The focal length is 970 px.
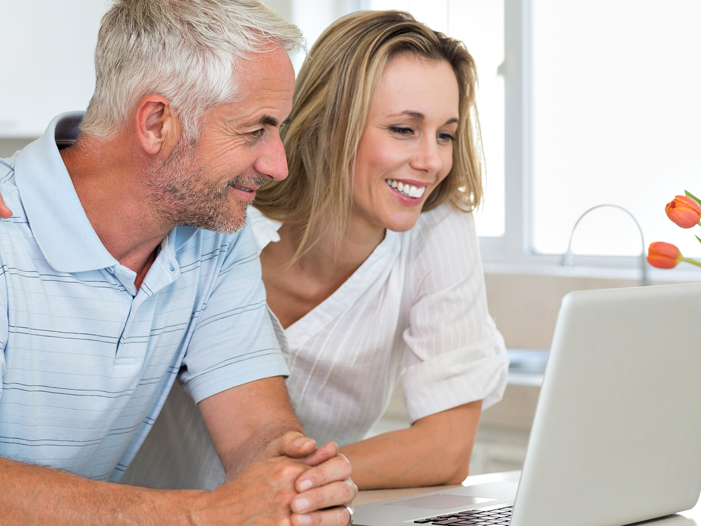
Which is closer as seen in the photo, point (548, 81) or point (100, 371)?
point (100, 371)

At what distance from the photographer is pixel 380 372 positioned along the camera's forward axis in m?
1.73

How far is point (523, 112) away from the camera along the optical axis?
3.44m

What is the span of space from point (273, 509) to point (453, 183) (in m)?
0.84

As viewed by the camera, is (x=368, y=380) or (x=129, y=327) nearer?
(x=129, y=327)

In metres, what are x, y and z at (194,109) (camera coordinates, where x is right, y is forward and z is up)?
(-0.20, 1.22, 0.19)

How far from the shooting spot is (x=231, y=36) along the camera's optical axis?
1210 millimetres

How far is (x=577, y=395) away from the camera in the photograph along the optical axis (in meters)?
0.93

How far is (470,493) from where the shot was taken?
4.28 ft

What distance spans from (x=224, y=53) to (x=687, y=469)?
0.74 m

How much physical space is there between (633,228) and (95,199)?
7.71 ft

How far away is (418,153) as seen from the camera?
63.0 inches

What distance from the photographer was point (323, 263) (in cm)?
174

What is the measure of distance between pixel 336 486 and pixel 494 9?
9.14ft

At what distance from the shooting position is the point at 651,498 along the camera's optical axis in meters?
1.08

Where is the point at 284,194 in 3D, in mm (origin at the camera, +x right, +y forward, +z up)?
(-118, 1738, 122)

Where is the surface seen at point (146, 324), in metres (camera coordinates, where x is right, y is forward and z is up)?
(-0.27, 1.28, -0.08)

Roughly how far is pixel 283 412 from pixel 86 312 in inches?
11.9

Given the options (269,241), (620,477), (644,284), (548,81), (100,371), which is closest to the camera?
(620,477)

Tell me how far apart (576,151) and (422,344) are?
1.91 metres

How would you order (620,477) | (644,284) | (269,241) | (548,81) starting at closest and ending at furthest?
(620,477) < (269,241) < (644,284) < (548,81)

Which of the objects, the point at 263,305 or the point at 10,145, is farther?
the point at 10,145

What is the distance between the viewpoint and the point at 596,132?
327 centimetres
